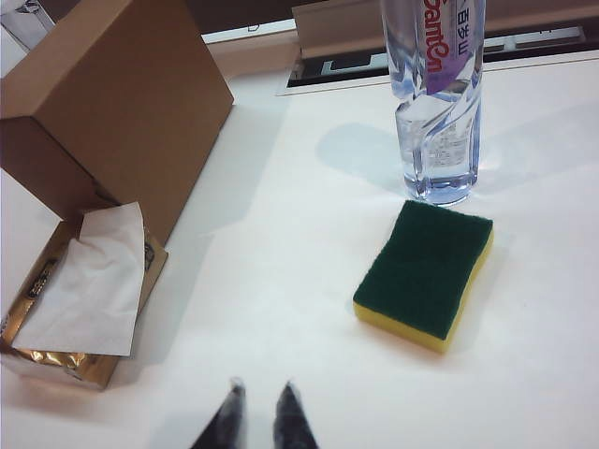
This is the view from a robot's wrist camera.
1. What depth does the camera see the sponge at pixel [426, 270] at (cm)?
31 centimetres.
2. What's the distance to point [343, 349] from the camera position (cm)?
32 centimetres or so.
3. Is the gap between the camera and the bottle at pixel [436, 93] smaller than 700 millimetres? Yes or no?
yes
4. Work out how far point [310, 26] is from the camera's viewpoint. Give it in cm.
58 centimetres.
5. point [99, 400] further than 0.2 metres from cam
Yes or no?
yes
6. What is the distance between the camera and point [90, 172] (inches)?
14 inches, roughly.
